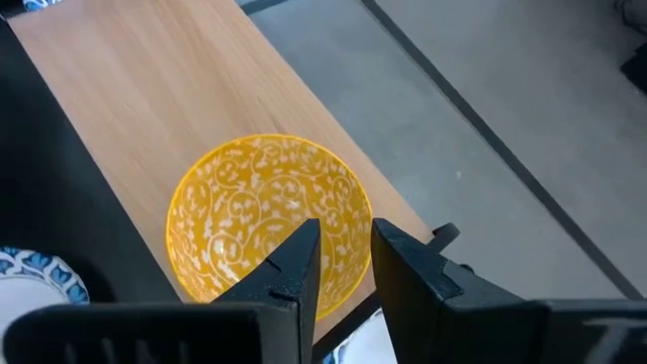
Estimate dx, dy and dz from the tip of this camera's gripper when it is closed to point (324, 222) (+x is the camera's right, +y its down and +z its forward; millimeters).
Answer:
(-9, 13, 134)

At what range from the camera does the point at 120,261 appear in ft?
1.257

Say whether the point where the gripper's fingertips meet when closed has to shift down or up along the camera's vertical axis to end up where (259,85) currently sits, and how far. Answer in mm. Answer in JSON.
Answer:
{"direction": "up", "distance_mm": 112}

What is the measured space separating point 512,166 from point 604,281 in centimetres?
62.5

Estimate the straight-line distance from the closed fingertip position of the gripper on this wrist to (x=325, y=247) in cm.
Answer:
13.1

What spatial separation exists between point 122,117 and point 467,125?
1.618 m

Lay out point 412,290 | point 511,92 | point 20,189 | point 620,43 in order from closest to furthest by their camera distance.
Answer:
point 412,290 → point 20,189 → point 511,92 → point 620,43

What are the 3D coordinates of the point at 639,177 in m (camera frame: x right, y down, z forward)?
(1.625, -0.014, 1.669)

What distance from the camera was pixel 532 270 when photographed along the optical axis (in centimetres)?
140.0

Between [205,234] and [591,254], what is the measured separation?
1.833 m

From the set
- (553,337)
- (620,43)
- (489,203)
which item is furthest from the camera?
(620,43)

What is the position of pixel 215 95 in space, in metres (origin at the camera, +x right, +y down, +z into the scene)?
(-0.101, -0.081, 0.313)

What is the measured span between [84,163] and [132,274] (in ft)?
0.518

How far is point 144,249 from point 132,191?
15.4cm

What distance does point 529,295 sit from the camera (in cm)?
135.6

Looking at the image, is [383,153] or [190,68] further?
[383,153]

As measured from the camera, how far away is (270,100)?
32.0 centimetres

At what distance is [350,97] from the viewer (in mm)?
1566

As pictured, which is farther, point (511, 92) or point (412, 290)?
point (511, 92)

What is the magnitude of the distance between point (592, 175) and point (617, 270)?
0.461m

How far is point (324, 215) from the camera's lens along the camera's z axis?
24.4 cm

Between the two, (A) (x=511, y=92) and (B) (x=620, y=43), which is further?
(B) (x=620, y=43)

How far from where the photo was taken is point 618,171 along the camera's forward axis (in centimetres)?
166.2

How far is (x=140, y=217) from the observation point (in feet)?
0.859

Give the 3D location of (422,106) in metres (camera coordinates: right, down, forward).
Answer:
(0.493, -0.362, 1.616)

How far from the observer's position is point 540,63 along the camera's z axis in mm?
1856

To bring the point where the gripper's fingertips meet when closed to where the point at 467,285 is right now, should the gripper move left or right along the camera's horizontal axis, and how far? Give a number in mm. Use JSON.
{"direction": "right", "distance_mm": 18}
